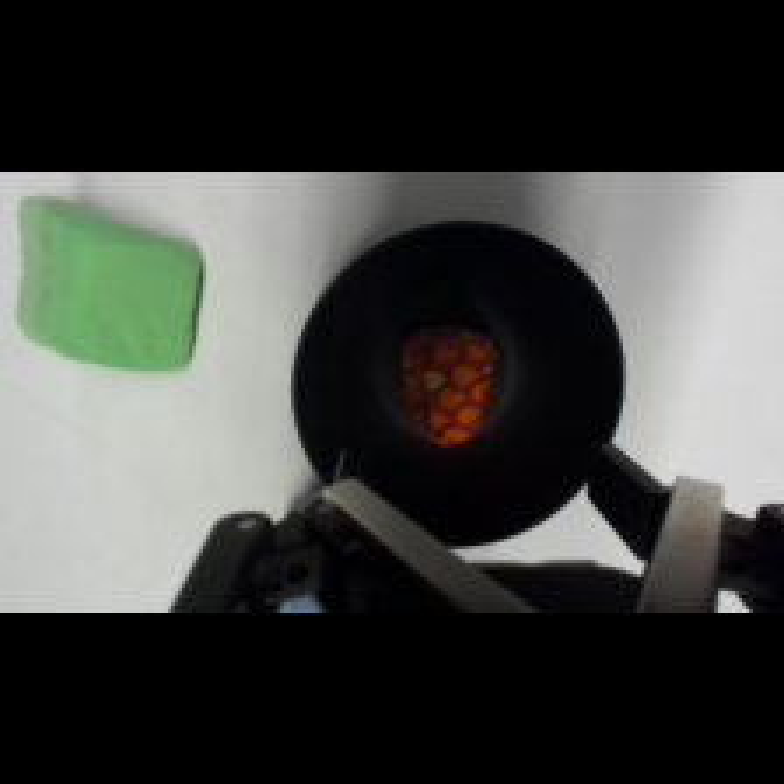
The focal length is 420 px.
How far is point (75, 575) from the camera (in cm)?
30.1
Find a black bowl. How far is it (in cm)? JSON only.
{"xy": [341, 376], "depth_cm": 25.4}
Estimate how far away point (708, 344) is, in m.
0.289
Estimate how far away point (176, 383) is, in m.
0.274
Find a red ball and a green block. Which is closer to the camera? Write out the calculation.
Red ball: at (449, 386), depth ≈ 24.7 cm
Green block: at (110, 285), depth ≈ 22.0 cm
Compare the depths: 22.0 < 24.7
Closer to the camera: green block
